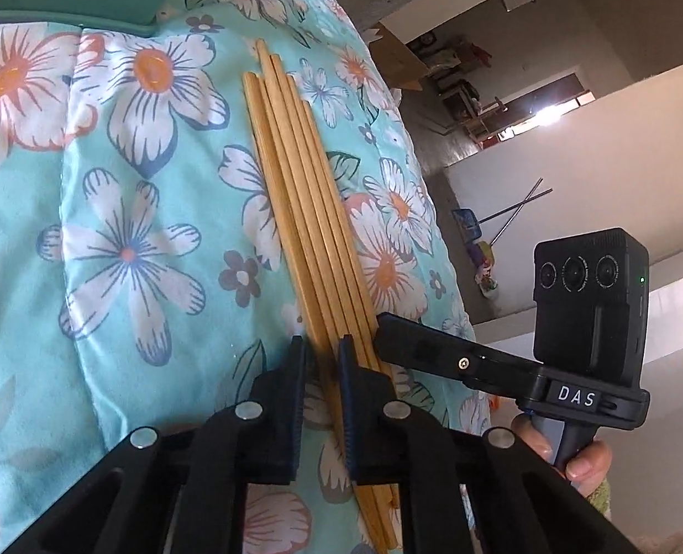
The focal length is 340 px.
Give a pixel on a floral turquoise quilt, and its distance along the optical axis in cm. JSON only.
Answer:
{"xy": [43, 255], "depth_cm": 5.8}

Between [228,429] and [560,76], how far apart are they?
5196 millimetres

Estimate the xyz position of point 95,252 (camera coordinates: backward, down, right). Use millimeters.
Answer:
(-69, -6, -62)

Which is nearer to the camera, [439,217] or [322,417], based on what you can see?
[322,417]

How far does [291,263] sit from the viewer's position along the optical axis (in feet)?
0.412

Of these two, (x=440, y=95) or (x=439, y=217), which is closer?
(x=439, y=217)

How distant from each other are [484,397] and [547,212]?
2.284 m

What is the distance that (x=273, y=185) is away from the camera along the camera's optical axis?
12.7 cm

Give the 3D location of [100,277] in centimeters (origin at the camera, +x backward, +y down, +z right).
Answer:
(-7.0, 0.1, -6.0)

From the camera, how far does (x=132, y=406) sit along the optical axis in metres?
0.068

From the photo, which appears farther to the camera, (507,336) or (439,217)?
(439,217)

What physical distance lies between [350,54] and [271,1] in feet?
0.260

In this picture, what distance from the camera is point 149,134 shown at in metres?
0.087

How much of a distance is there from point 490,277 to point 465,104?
1.813 metres

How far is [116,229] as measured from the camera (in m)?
0.075

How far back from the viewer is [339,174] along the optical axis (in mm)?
164

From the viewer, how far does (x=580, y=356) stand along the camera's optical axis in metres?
0.160

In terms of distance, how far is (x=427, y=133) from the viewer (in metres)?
2.510
